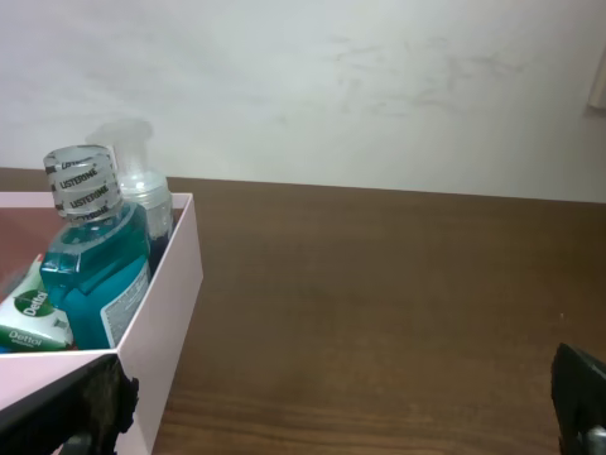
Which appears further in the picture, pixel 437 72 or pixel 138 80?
pixel 138 80

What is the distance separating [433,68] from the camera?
53.7 centimetres

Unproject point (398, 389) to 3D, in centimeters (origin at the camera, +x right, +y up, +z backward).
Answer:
(7.1, -12.0, -30.0)

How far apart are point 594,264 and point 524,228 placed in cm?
9.3

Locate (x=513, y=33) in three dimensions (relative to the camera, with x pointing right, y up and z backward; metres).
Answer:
(0.268, 0.248, -0.506)

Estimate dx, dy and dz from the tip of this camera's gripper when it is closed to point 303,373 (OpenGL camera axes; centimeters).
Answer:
(-0.4, -7.6, -21.7)

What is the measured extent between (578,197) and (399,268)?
369 mm

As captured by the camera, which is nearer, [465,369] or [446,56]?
[465,369]

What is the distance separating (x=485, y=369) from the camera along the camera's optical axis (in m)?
0.316

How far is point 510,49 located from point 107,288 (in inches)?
21.31

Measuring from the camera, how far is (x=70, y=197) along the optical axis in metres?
0.212

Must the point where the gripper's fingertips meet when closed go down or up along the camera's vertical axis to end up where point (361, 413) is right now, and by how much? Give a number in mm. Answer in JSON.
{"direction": "down", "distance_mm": 95}

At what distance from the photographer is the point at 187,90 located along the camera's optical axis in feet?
1.919

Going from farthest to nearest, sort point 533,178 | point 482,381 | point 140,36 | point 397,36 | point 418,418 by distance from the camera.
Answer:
point 533,178
point 140,36
point 397,36
point 482,381
point 418,418

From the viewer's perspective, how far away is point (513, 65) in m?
0.524

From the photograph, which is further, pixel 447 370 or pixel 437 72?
pixel 437 72

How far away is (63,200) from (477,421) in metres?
0.291

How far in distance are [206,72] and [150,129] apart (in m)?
0.125

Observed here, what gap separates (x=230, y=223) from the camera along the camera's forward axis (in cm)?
51.7

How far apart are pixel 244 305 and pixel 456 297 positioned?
0.205 m

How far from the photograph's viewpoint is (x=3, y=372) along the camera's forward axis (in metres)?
0.207

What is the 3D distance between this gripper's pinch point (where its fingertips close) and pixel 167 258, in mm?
222

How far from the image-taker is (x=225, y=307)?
377 mm

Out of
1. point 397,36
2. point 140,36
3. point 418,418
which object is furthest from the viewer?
point 140,36

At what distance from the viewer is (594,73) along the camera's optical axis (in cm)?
51.8

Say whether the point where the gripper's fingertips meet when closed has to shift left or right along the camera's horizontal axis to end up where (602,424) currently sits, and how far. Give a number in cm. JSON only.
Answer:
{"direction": "right", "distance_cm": 5.0}

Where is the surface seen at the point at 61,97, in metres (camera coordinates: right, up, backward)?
(-0.352, 0.189, -0.609)
